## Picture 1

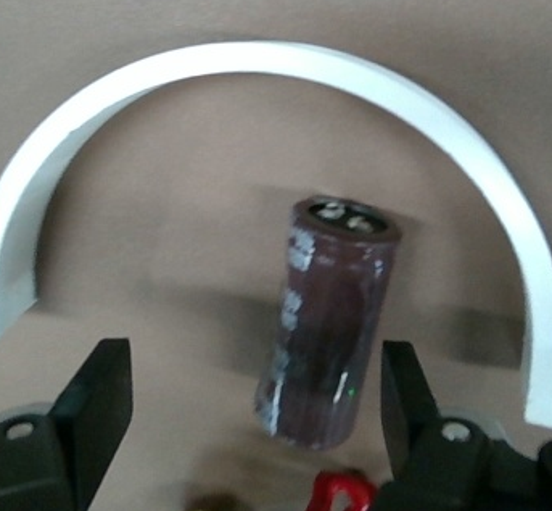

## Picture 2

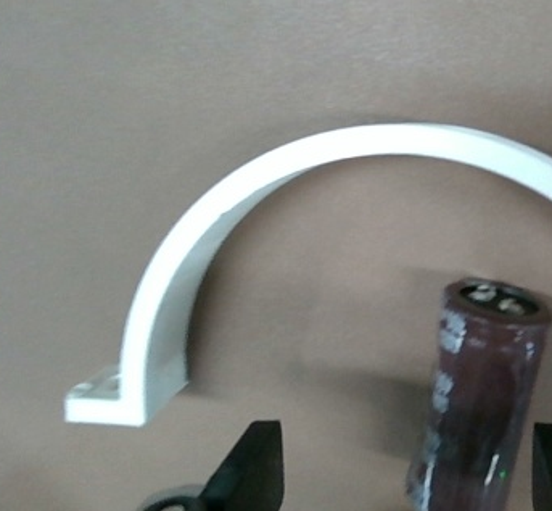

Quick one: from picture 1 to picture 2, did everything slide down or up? Down
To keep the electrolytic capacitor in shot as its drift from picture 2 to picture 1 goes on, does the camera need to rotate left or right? Left
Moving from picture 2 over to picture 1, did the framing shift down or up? Down
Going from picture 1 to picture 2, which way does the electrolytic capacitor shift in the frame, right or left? Right
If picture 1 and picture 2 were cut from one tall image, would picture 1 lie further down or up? Down
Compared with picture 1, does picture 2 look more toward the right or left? Left
